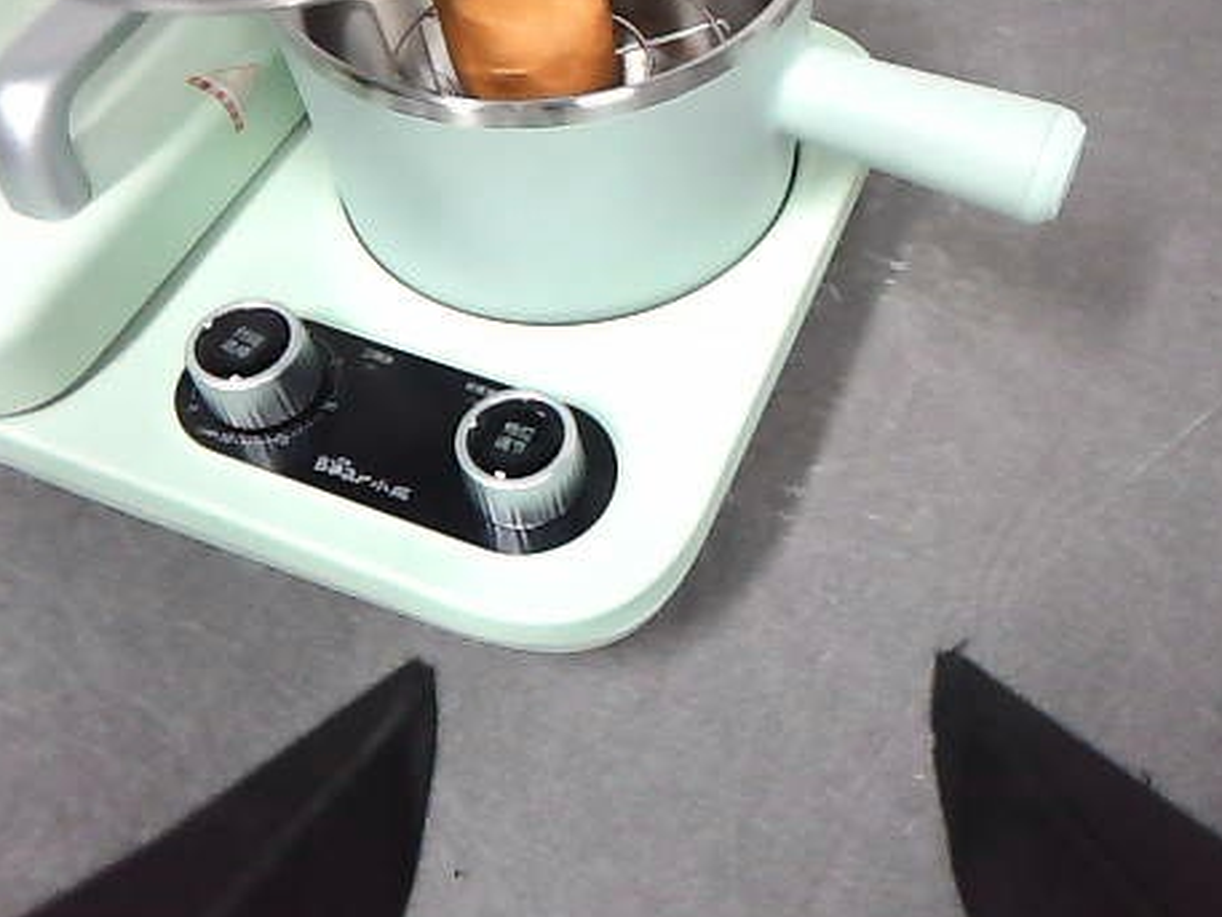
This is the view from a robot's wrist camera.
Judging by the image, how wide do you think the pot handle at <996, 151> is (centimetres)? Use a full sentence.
Measured across, the pot handle at <996, 151> comes to 2.8 centimetres.
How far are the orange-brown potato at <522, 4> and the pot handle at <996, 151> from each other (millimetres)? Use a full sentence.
The straight-line distance between the orange-brown potato at <522, 4> and the pot handle at <996, 151> is 134 millimetres.
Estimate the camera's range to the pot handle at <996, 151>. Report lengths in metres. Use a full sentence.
The distance from the camera to the pot handle at <996, 151> is 0.316 metres.
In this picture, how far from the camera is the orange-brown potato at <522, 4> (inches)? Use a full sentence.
The orange-brown potato at <522, 4> appears at a camera distance of 13.1 inches.
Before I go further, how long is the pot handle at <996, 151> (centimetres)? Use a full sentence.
Physically, the pot handle at <996, 151> is about 8.1 centimetres in length.
